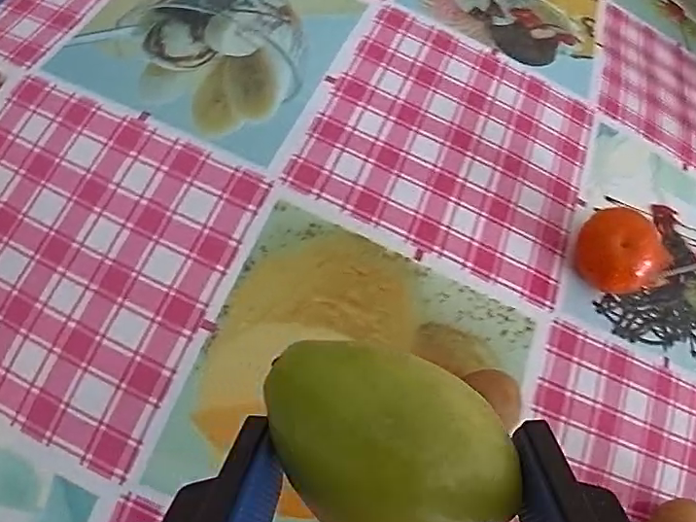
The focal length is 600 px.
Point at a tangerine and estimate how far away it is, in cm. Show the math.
Location: (619, 250)
Opposite edges: (621, 206), (621, 294)
Size in pixels = 294 − 206 = 88 px
Actual size ≈ 3.7 cm
Distance from the camera = focal length × actual size / size in pixels = 600 × 3.7 / 88 = 25.2 cm
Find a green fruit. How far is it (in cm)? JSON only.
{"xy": [398, 456], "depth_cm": 9.6}
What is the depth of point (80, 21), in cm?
23.3
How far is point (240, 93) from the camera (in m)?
0.242
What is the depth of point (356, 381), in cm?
10.3
